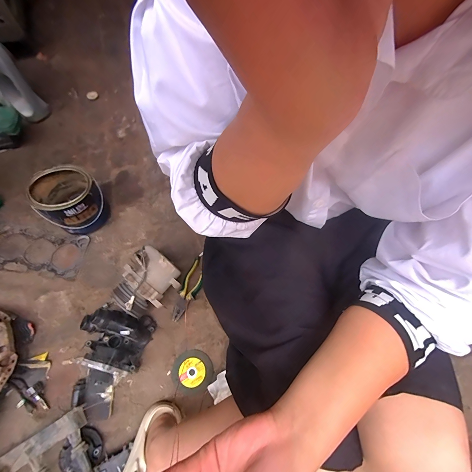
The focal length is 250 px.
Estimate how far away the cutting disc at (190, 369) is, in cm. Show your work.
Endpoints: (192, 349), (192, 395)
Physical span ≈ 11.8 cm
Span in pixels = 395 - 349 = 46 px
Distance = focal length × physical span / span in pixels = 250 × 11.8 / 46 = 64.1 cm
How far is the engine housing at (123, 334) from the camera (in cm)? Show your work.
Endpoints: (81, 321), (149, 342)
Physical span ≈ 17.4 cm
Span in pixels = √((149 - 81)² + (342 - 321)²) = 71 px
Distance = focal length × physical span / span in pixels = 250 × 17.4 / 71 = 61.3 cm
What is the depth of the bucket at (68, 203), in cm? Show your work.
Endpoints: (30, 205), (109, 205)
Physical span ≈ 22.9 cm
Span in pixels = 109 - 30 = 79 px
Distance = focal length × physical span / span in pixels = 250 × 22.9 / 79 = 72.5 cm
